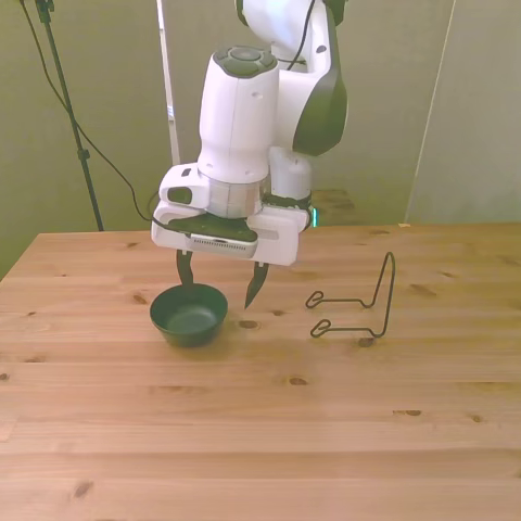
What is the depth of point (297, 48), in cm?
64.0
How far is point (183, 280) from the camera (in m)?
0.626
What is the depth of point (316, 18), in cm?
59.2
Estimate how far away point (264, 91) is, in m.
0.437
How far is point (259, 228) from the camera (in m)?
0.551
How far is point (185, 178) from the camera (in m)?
0.525
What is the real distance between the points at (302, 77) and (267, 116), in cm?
10.4
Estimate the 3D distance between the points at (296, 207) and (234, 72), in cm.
18.5
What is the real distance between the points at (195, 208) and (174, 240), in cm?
6.7
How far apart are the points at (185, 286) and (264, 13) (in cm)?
41.8
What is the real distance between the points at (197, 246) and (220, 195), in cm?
10.3
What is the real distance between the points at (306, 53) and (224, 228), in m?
0.294
